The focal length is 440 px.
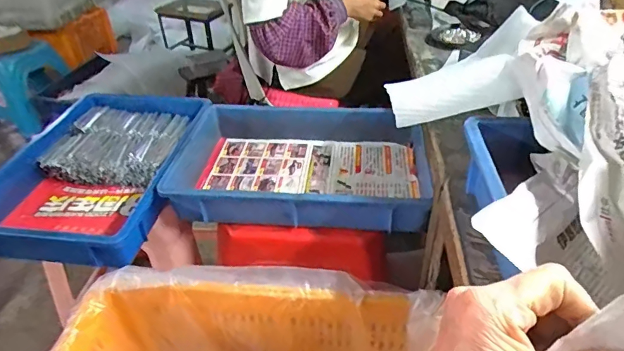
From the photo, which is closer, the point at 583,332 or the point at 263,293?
the point at 583,332

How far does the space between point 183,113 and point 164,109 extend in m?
0.038

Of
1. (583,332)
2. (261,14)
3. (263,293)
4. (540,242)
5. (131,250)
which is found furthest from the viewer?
(261,14)

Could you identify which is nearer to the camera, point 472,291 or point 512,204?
point 472,291

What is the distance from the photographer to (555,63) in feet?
1.425

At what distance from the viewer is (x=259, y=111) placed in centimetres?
88.5

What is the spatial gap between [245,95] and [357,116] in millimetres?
418

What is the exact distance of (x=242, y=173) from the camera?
825 mm

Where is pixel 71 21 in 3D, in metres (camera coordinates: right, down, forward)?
(-0.973, -0.624, 1.766)

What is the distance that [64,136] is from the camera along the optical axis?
780mm

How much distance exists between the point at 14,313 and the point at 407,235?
42.39 inches

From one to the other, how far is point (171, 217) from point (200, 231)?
0.362 meters

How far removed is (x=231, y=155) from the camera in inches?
34.19

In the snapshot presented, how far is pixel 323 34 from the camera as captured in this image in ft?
3.291

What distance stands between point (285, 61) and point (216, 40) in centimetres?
122.2

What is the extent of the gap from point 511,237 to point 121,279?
0.462 m

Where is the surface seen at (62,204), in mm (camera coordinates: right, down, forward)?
(-433, 51, 758)

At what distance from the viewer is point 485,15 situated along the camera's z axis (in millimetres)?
933

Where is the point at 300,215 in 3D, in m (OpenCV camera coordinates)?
(-0.018, 0.062, 0.668)

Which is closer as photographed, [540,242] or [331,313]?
[540,242]

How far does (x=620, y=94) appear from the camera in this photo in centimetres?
35.2

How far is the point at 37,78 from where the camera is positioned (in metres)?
1.598

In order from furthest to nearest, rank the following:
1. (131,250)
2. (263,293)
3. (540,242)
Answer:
(131,250) > (263,293) > (540,242)
